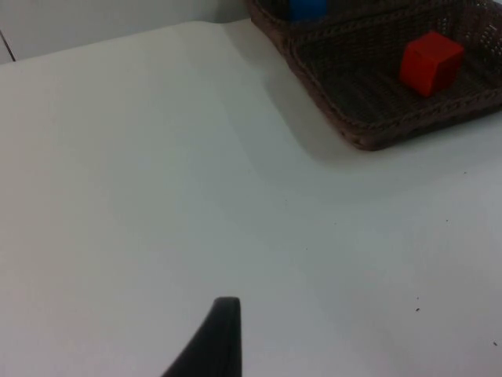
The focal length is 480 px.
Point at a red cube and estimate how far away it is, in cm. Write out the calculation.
Location: (429, 63)
Opposite edges: (404, 51), (455, 77)
Apparent size = √((455 − 404)² + (77 − 51)²) = 57 px
Real size ≈ 7.0 cm
Depth = focal length × real size ÷ apparent size = 480 × 7.0 ÷ 57 = 58.9 cm
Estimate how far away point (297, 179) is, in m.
0.530
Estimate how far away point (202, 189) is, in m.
0.526
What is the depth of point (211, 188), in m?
0.526
